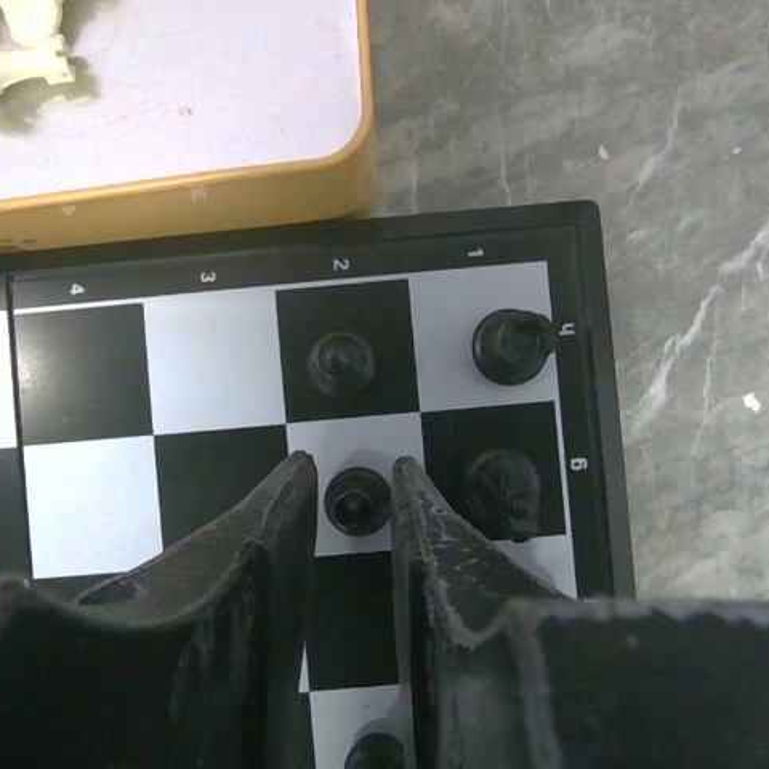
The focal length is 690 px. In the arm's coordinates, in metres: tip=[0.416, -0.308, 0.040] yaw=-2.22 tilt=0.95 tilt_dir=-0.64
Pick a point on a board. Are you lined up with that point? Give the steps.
Board: pixel (12, 417)
Going straight down, the gripper lands at: (355, 467)
Offset right in the picture ≈ -0.083 m
Offset up in the picture ≈ 0.010 m
Picture right, in the arm's axes = (cos(yaw), sin(yaw)) = (cos(-2.22), sin(-2.22)) = (-0.605, -0.797)
Picture up, in the arm's axes = (-sin(yaw), cos(yaw)) = (0.797, -0.605)
Move = offset right × picture right + offset up × picture up = -0.083 × (-0.605, -0.797) + 0.010 × (0.797, -0.605) = (0.058, 0.060) m
Target = tip + move = (0.416, -0.308) + (0.058, 0.060) = (0.474, -0.248) m
Length of the move = √(0.058² + 0.060²) = 0.083 m
Lined up (within 0.02 m)? 0.083 ≥ 0.02, so no
